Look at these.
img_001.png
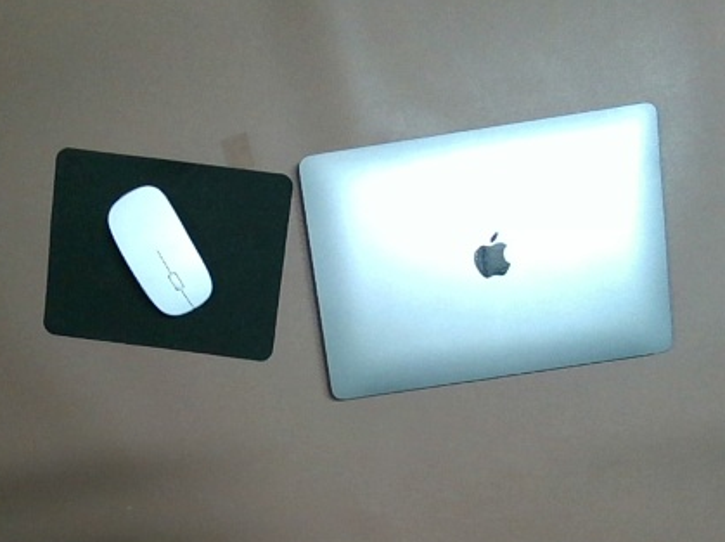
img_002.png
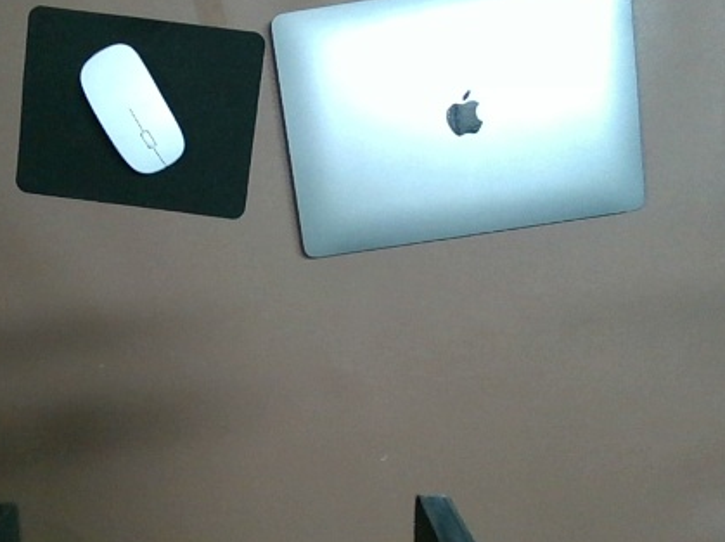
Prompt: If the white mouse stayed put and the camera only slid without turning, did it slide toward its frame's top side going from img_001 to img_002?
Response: no

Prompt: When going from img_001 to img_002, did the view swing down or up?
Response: down

